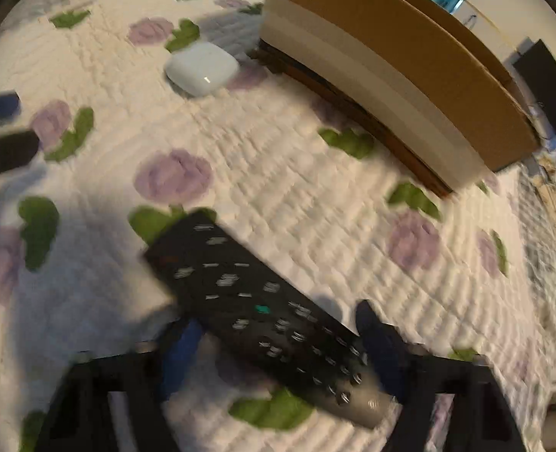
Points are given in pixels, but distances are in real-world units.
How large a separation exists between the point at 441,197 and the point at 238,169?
15.5cm

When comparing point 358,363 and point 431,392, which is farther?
point 358,363

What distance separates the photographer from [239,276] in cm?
10.4

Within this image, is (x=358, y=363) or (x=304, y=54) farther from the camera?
(x=304, y=54)

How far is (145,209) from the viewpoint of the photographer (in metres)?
0.112

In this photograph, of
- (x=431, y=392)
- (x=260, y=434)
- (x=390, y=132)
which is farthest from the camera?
(x=390, y=132)

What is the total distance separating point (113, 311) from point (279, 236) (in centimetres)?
9.8

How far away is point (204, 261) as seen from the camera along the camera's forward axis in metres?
0.104

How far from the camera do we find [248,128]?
0.145 m

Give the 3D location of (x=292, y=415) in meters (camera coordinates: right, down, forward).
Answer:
(0.007, 0.091, 0.087)

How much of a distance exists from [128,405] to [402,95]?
0.198m

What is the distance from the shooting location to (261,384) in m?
0.090

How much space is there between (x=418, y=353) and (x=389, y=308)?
0.192 feet

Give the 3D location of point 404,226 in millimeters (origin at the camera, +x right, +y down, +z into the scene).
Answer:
(84, -1, 140)

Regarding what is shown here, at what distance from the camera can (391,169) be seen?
6.33 inches

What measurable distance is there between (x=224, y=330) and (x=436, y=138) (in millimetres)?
171

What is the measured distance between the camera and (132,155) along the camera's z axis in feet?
0.392

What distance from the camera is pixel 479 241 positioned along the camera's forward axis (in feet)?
0.482

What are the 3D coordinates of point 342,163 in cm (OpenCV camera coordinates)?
(4.3, -4.3, 15.3)

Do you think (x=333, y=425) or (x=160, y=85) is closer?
(x=333, y=425)

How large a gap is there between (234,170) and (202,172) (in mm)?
19

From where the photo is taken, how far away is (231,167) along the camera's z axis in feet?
0.447

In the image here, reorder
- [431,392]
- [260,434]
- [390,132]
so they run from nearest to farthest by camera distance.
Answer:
[431,392]
[260,434]
[390,132]
